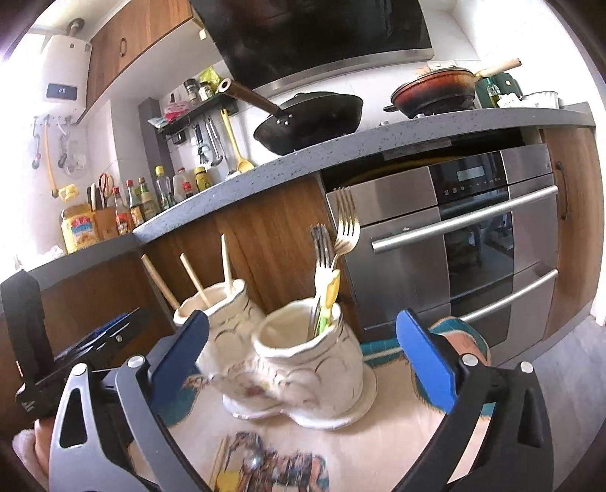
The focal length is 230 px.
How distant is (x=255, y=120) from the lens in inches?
35.78

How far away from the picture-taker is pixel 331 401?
163 millimetres

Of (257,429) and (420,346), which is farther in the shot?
(257,429)

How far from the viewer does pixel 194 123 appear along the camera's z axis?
2.914 feet

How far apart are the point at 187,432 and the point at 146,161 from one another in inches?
46.40

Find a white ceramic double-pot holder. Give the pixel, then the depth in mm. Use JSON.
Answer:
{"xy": [288, 363], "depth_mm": 158}

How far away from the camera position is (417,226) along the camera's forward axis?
0.390 m

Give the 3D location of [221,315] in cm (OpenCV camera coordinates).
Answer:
(-6.8, 5.8, 18.8)

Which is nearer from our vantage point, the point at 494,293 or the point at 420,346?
the point at 420,346

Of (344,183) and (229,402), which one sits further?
(344,183)

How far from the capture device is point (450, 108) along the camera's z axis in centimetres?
48.9

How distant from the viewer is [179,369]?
2.89 inches

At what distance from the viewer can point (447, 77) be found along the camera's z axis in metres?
0.418

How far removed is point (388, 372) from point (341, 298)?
228mm

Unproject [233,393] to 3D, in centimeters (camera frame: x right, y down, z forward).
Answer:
(-6.7, 14.5, 19.4)

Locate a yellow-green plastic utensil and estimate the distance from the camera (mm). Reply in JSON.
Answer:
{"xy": [328, 299], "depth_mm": 163}

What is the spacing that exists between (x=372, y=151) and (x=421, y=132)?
9.7 centimetres

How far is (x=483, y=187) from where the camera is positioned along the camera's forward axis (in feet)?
1.129

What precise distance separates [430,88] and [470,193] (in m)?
0.362

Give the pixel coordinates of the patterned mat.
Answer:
[398, 447]
